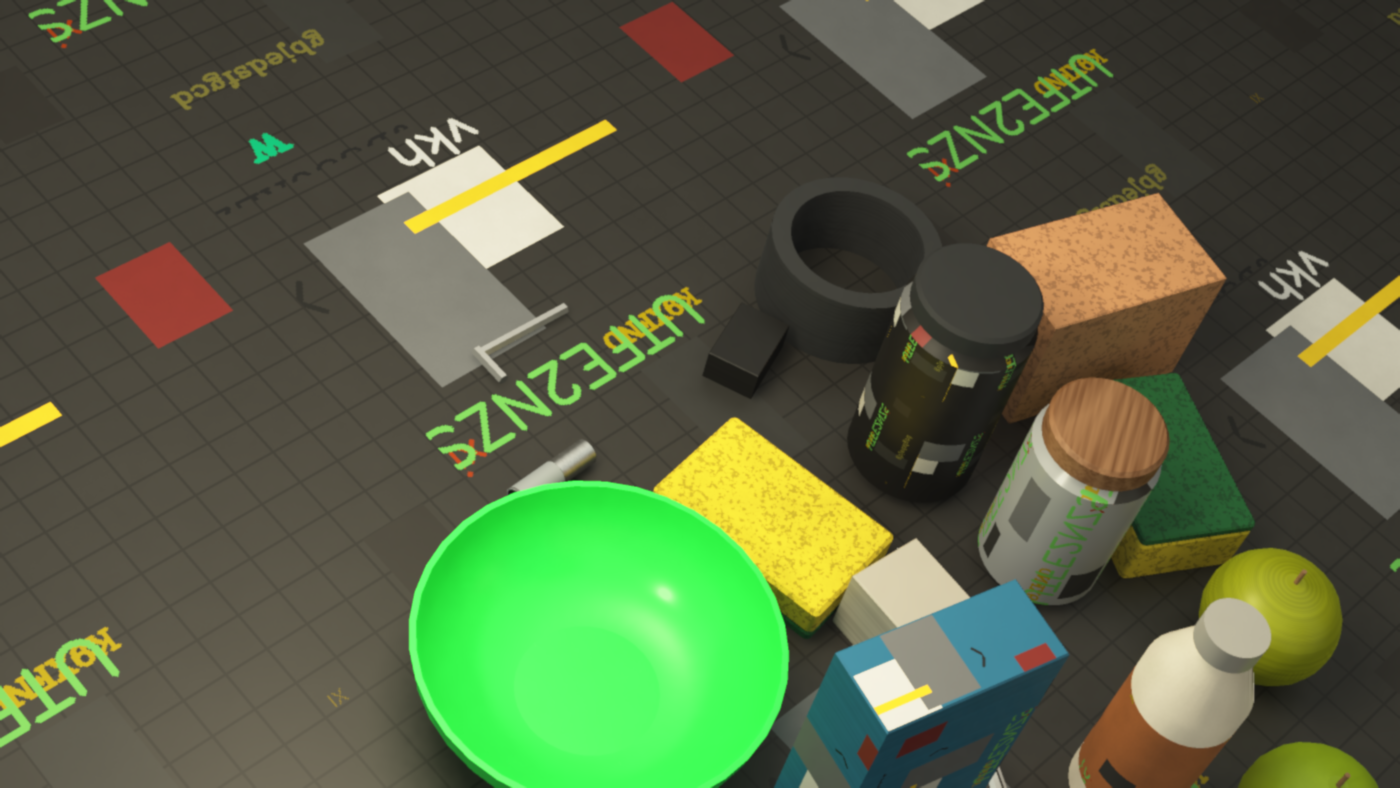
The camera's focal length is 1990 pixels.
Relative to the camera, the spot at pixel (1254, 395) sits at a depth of 1.145 m.
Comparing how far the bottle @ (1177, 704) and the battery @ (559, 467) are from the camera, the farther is the battery.
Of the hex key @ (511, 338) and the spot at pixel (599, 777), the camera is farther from the hex key @ (511, 338).
